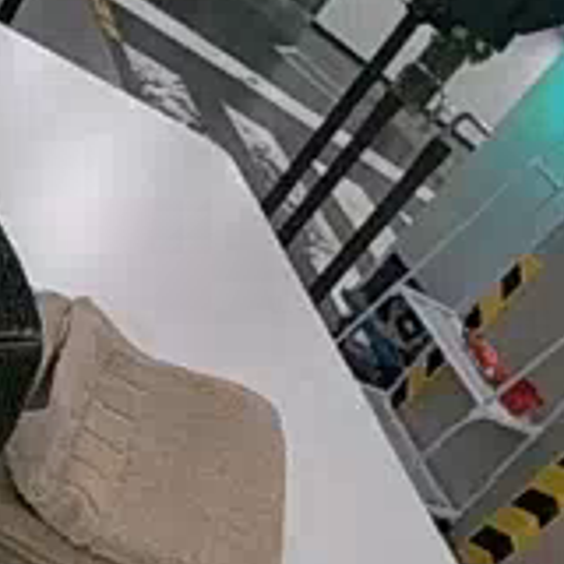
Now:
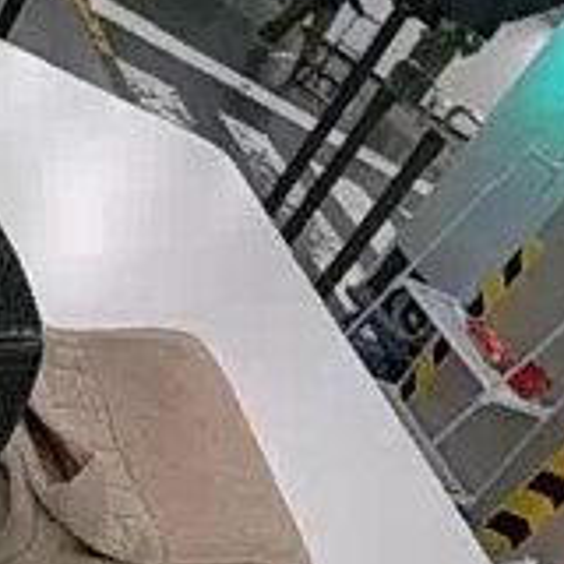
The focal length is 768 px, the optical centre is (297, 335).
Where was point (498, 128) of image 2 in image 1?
[504, 140]
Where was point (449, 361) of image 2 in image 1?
[442, 371]
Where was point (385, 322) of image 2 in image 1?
[380, 328]
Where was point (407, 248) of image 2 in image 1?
[405, 255]
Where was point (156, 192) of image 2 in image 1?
[154, 190]
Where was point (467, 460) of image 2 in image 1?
[454, 472]
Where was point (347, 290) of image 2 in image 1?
[342, 293]
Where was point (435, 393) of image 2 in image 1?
[426, 402]
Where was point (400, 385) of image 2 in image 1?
[391, 393]
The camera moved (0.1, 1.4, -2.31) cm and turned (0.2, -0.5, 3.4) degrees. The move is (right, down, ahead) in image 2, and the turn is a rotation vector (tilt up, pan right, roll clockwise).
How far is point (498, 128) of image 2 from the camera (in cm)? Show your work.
In image 1: (504, 140)
Lens distortion: small
Without the rotation = (504, 140) rotated by (-0.2, 0.5, -3.4) degrees = (499, 130)
Disparity in y = 130 − 128 = 2 px, too small to triangulate
Estimated depth ≈ 276.5 cm
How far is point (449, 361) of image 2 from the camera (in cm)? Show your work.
In image 1: (442, 371)
Lens distortion: small
Without the rotation = (442, 371) rotated by (-0.2, 0.5, -3.4) degrees = (451, 365)
Disparity in y = 365 − 361 = 4 px, too small to triangulate
Estimated depth ≈ 267.5 cm
